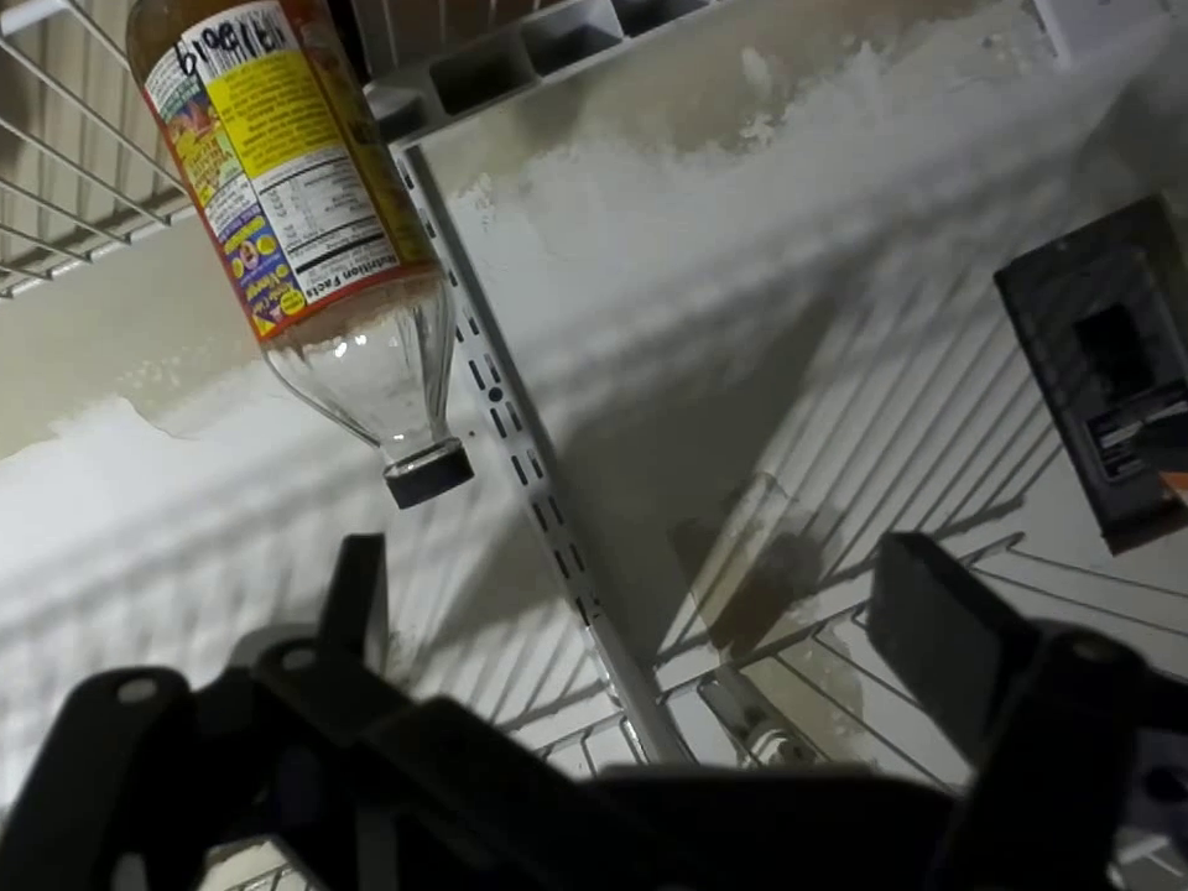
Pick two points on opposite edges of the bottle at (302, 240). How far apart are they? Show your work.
Physical size ≈ 6.3 cm
Opposite edges: (228, 275), (404, 193)
Size in the image = √((404 - 228)² + (275 - 193)²) = 194 px
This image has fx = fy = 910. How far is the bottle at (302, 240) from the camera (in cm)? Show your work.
Distance from the camera = focal length × physical size / size in the image = 910 × 6.3 / 194 = 29.6 cm
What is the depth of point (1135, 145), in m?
0.542
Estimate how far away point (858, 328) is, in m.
0.551
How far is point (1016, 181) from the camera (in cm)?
54.5
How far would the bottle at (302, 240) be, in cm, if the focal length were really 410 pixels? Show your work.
Distance from the camera = focal length × physical size / size in the image = 410 × 6.3 / 194 = 13.3 cm
